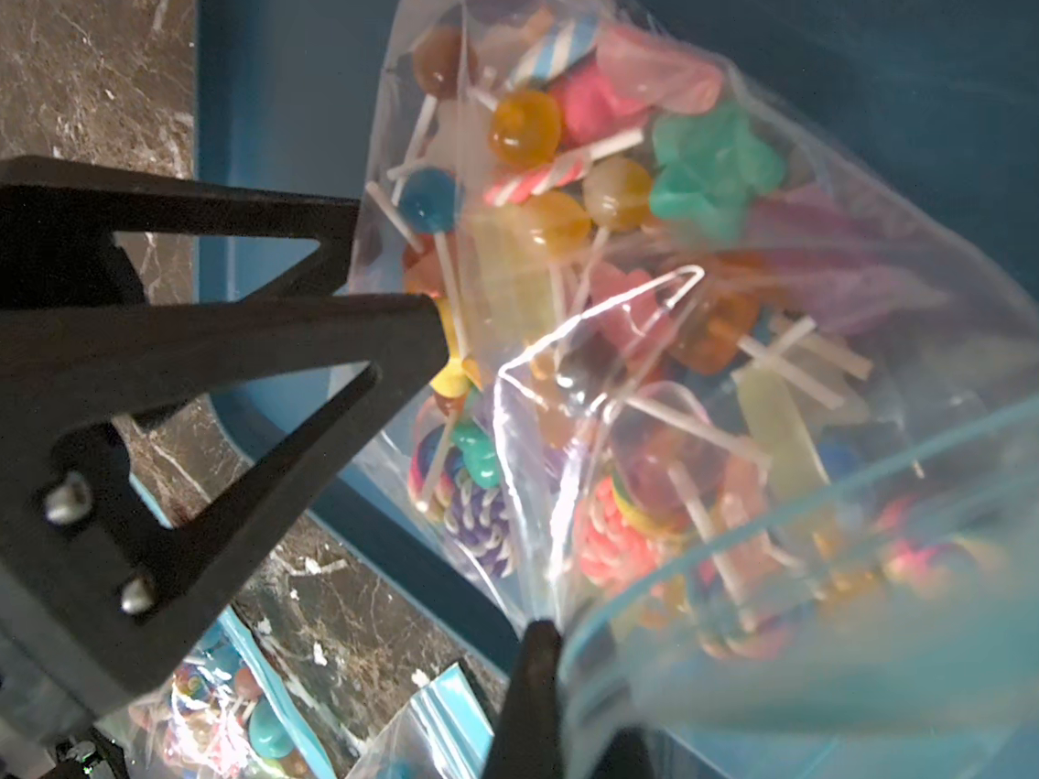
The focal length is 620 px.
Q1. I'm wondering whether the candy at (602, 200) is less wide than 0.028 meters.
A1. yes

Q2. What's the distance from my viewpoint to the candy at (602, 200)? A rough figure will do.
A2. 0.11 meters

